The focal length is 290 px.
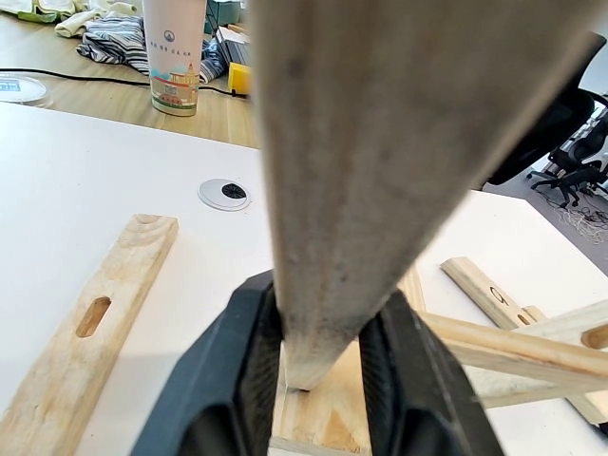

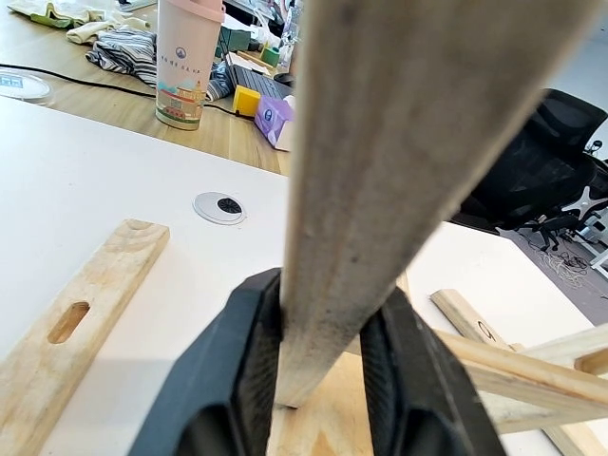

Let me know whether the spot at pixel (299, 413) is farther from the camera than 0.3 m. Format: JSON {"estimate": false}
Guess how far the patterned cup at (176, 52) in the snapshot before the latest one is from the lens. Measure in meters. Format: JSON {"estimate_m": 0.404}
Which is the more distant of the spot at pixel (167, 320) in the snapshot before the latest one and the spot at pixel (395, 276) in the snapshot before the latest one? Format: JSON {"estimate": "spot at pixel (167, 320) in the snapshot before the latest one"}
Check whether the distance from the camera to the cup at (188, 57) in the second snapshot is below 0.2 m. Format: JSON {"estimate": false}
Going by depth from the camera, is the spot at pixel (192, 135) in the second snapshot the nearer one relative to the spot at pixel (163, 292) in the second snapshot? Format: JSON {"estimate": false}
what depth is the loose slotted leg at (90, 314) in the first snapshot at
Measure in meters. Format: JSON {"estimate_m": 0.176}
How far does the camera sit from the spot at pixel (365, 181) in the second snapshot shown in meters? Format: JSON {"estimate_m": 0.043}
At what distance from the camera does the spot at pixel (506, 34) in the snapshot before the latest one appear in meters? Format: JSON {"estimate_m": 0.032}
